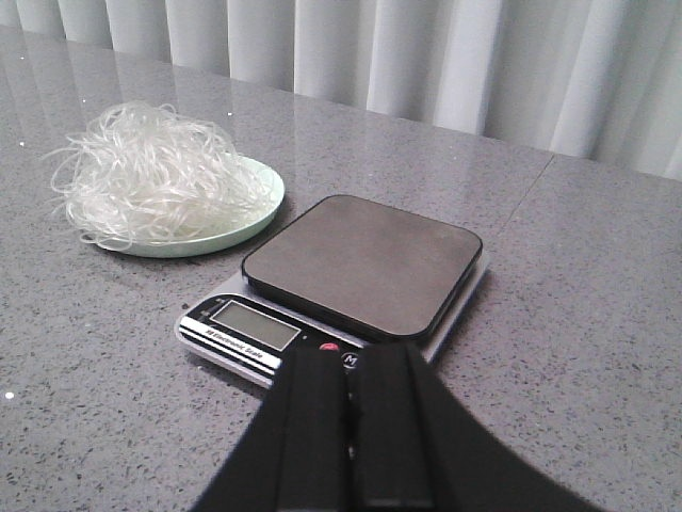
[request] Depth comparison between the surface at 85,235 and the surface at 122,390: which is farther?
[reply] The surface at 85,235 is deeper.
[request] Depth comparison between the surface at 277,436 and the surface at 288,280: which is farther?
[reply] The surface at 288,280 is deeper.
[request] Depth comparison between the surface at 150,367 and the surface at 494,113: which is farther?
[reply] The surface at 494,113 is deeper.
[request] In this picture, how far from the camera is the surface at 633,174? No need to be exact.
[reply] It's about 62 cm away.
[request] What's the spatial distance between the surface at 288,280 and the surface at 150,367? No need to be exact.
[reply] That's roughly 10 cm.
